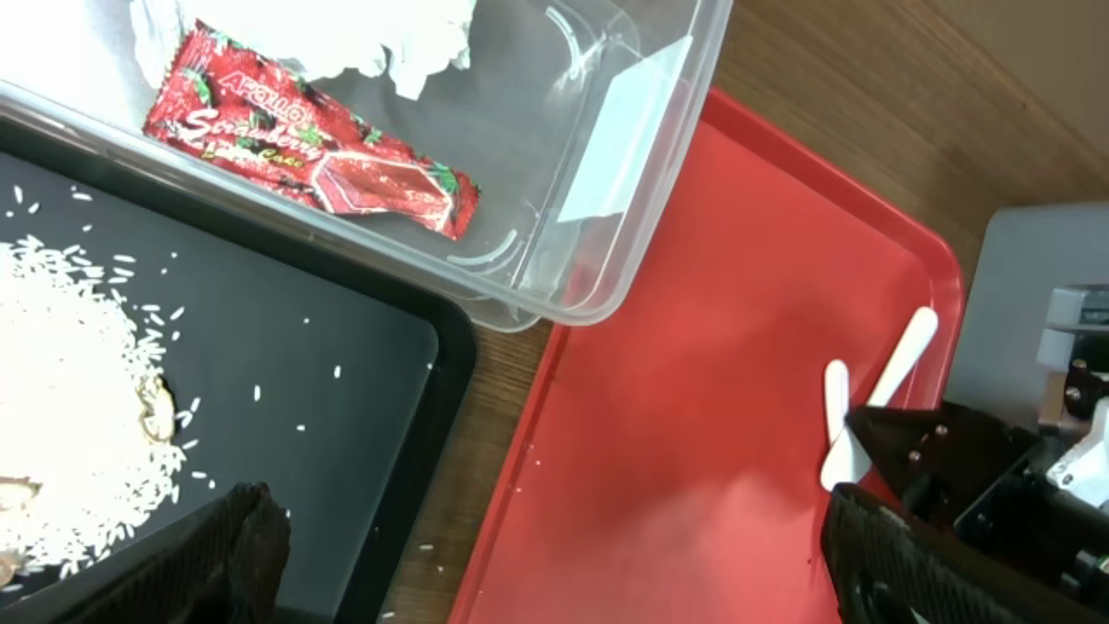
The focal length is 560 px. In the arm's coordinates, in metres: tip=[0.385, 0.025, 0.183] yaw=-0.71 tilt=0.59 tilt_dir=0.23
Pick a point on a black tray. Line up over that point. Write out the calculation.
Black tray: at (255, 279)
Where the gripper would land: (409, 386)
Gap right in the picture ≈ -0.068 m
Gap up in the picture ≈ 0.050 m
Picture right, in the arm's axes = (cos(yaw), sin(yaw)) = (cos(-0.71), sin(-0.71)) = (0.758, -0.652)
Picture up, in the arm's axes = (-sin(yaw), cos(yaw)) = (0.652, 0.758)
Move = gap right × picture right + gap up × picture up = -0.068 × (0.758, -0.652) + 0.050 × (0.652, 0.758) = (-0.019, 0.082) m
New position = tip + move = (0.385, 0.025) + (-0.019, 0.082) = (0.366, 0.107) m
Length of the move = √((-0.019)² + 0.082²) = 0.084 m
Lined up before the move (within 0.02 m)? 0.084 ≥ 0.02, so no
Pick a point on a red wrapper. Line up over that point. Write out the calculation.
Red wrapper: at (236, 113)
Where the gripper would land: (409, 386)
Gap right in the picture ≈ -0.075 m
Gap up in the picture ≈ 0.119 m
Picture right, in the arm's axes = (cos(yaw), sin(yaw)) = (cos(-0.71), sin(-0.71)) = (0.758, -0.652)
Picture up, in the arm's axes = (-sin(yaw), cos(yaw)) = (0.652, 0.758)
Move = gap right × picture right + gap up × picture up = -0.075 × (0.758, -0.652) + 0.119 × (0.652, 0.758) = (0.021, 0.139) m
New position = tip + move = (0.385, 0.025) + (0.021, 0.139) = (0.406, 0.164) m
Length of the move = √(0.021² + 0.139²) = 0.141 m
Lined up before the move (within 0.02 m)? 0.141 ≥ 0.02, so no
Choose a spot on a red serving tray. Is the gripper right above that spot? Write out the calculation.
Red serving tray: at (655, 517)
Where the gripper would land: (409, 386)
Gap right in the picture ≈ 0.141 m
Gap up in the picture ≈ -0.082 m
Picture right, in the arm's axes = (cos(yaw), sin(yaw)) = (cos(-0.71), sin(-0.71)) = (0.758, -0.652)
Picture up, in the arm's axes = (-sin(yaw), cos(yaw)) = (0.652, 0.758)
Move = gap right × picture right + gap up × picture up = 0.141 × (0.758, -0.652) + (-0.082) × (0.652, 0.758) = (0.053, -0.154) m
New position = tip + move = (0.385, 0.025) + (0.053, -0.154) = (0.438, -0.129) m
Length of the move = √(0.053² + (-0.154)²) = 0.163 m
Lined up (within 0.02 m)? 0.163 ≥ 0.02, so no
